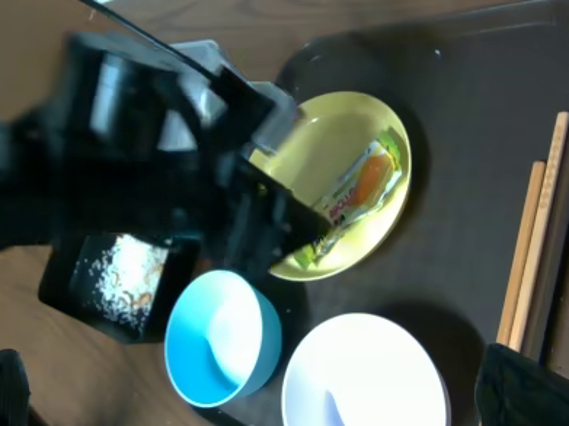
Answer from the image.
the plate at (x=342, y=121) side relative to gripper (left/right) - right
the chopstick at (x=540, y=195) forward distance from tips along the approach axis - 23 centimetres
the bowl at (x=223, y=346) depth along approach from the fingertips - 29 centimetres
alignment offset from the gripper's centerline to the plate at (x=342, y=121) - 9 centimetres right / 3 centimetres down
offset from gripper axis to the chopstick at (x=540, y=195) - 20 centimetres right / 5 centimetres down
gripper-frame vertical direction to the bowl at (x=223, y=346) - down
